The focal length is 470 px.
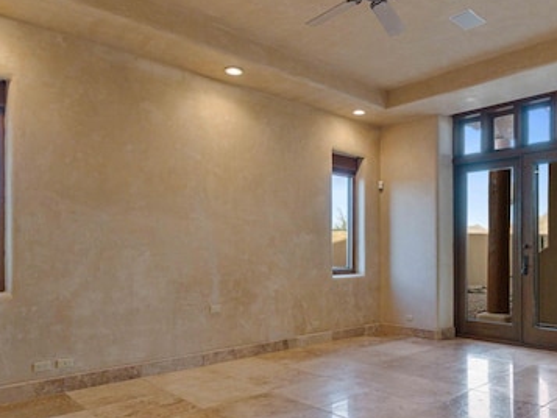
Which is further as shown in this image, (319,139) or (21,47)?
(319,139)

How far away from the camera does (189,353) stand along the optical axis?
16.4 feet

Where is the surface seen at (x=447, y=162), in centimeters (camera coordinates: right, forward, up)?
(239, 636, 65)

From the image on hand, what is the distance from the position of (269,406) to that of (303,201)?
2.96m

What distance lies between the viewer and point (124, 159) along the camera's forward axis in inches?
188

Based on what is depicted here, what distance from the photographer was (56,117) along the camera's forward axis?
444 centimetres

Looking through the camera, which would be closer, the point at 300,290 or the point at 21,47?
the point at 21,47

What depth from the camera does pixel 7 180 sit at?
425 centimetres

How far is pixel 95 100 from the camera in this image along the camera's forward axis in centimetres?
465

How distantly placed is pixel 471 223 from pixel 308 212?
7.76 ft

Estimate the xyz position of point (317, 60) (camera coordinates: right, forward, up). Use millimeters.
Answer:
(471, 5386, 1656)

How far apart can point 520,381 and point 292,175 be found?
3513 mm

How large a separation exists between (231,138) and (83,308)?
234 centimetres

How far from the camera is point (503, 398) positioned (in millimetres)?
3535

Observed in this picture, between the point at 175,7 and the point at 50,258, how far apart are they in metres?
2.44

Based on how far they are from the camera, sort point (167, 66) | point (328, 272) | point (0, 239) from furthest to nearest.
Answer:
point (328, 272), point (167, 66), point (0, 239)

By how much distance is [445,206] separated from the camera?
20.7 ft

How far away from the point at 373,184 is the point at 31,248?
4.43 m

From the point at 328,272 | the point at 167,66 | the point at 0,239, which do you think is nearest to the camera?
the point at 0,239

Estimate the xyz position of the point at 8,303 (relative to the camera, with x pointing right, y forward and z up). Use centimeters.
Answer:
(-214, 411, -78)

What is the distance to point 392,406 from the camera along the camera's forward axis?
349cm

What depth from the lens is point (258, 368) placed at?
4.84m
